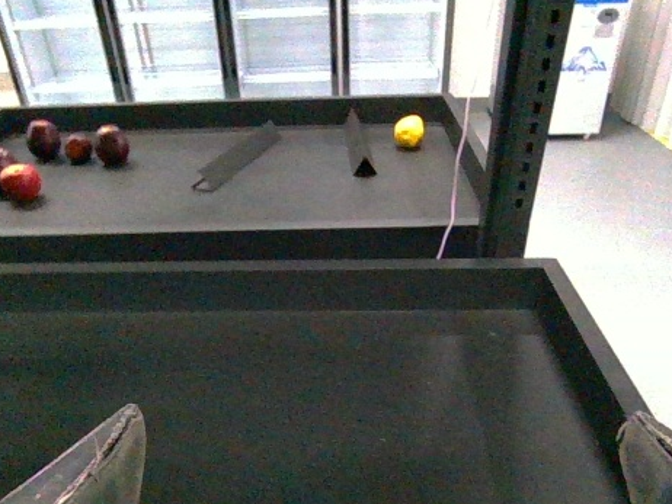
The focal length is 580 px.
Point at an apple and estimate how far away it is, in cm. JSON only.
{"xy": [41, 132], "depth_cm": 136.2}
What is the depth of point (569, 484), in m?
0.573
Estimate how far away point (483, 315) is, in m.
0.821
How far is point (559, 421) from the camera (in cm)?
64.6
